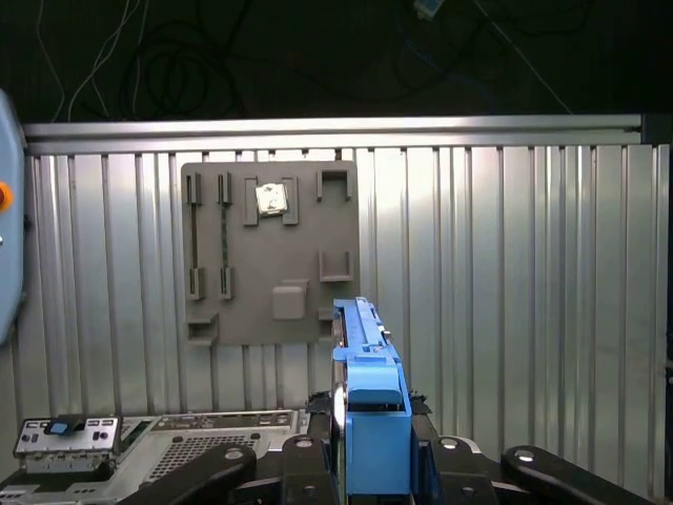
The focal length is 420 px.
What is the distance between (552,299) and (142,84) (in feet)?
4.318

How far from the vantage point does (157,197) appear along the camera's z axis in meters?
0.494

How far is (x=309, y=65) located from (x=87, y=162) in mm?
979

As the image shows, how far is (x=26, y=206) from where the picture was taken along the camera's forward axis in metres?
0.485

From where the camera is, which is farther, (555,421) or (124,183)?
(555,421)

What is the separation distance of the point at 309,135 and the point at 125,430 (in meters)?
0.398

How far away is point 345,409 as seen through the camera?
0.438ft

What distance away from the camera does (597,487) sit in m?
0.093

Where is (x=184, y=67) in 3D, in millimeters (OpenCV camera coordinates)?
(-477, -595, 1296)

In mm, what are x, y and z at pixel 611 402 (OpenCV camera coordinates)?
(355, 187, 531)

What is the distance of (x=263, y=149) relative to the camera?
498 mm

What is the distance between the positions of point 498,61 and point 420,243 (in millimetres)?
1112

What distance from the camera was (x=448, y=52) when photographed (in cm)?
132.5

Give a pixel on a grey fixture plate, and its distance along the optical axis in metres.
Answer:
(268, 254), 0.493 metres

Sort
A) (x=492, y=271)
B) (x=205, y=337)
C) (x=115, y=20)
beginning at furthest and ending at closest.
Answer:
1. (x=115, y=20)
2. (x=492, y=271)
3. (x=205, y=337)

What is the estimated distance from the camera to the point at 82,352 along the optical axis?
19.68 inches

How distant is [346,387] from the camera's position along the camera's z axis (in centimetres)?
13.7

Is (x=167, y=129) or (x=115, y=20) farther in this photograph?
(x=115, y=20)
